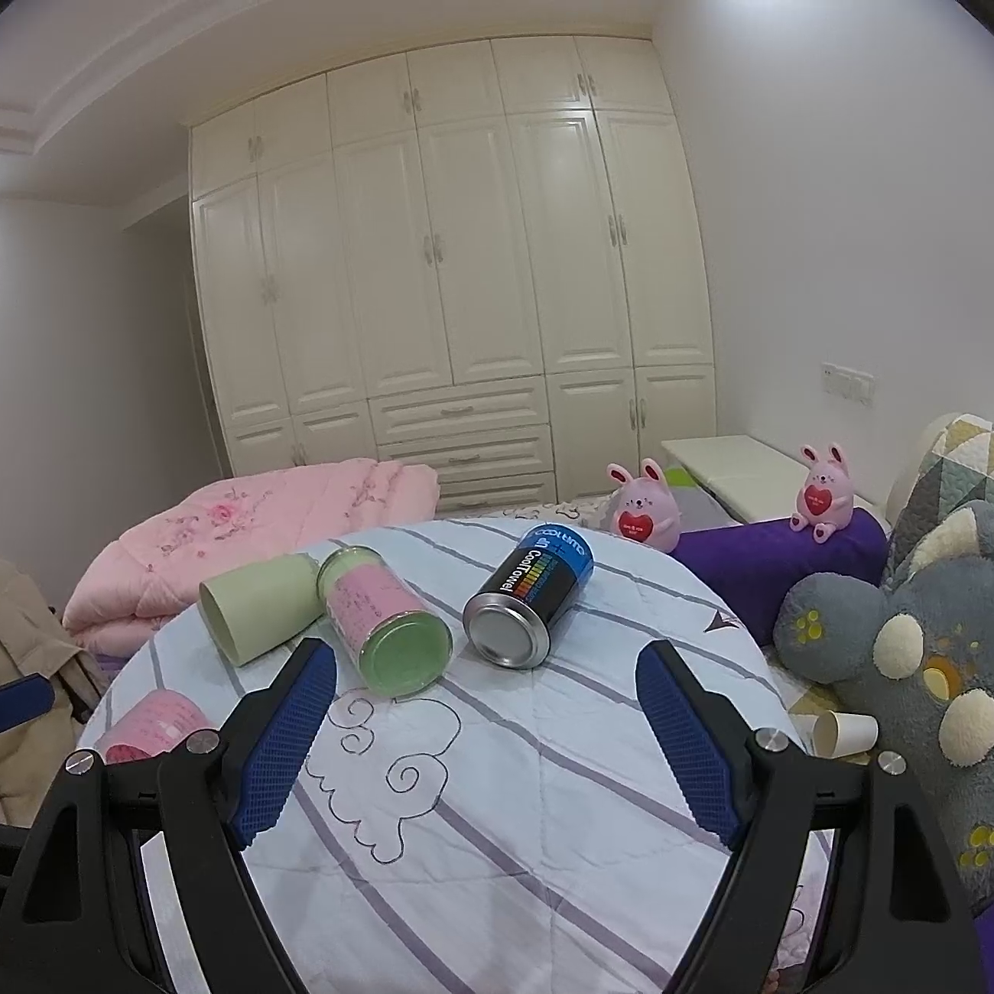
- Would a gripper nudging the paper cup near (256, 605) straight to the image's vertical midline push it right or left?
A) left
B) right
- B
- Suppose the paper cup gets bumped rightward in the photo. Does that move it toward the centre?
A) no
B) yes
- B
